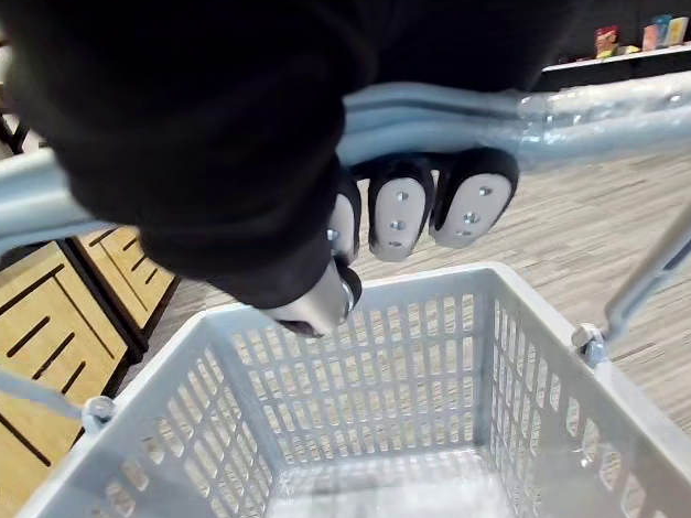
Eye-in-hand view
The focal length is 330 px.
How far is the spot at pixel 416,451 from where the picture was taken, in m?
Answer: 0.328 metres
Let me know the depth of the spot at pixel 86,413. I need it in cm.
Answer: 18.9 centimetres
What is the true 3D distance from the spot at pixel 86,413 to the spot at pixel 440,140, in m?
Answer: 0.239 metres
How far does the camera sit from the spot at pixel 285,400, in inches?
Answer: 12.4 inches
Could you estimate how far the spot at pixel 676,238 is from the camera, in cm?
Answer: 10.3 centimetres
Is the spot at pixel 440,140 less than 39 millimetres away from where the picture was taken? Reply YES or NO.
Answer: NO
